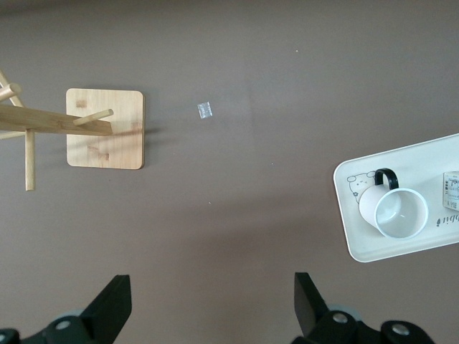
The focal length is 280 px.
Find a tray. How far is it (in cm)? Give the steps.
Position in the image: (419, 165)
Edge pixels: (394, 149), (416, 251)
Apparent size = sqrt((416 - 394)^2 + (251 - 149)^2) = 104 px
Physical size: about 21.9 cm
Depth = focal length * physical size / apparent size = 280 * 21.9 / 104 = 59.0 cm
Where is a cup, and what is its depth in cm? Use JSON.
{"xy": [394, 209], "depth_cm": 57.1}
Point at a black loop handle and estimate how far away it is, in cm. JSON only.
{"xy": [392, 179], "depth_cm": 50.7}
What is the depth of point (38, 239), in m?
0.607
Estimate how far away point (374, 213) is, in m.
0.510
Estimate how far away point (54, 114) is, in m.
0.397
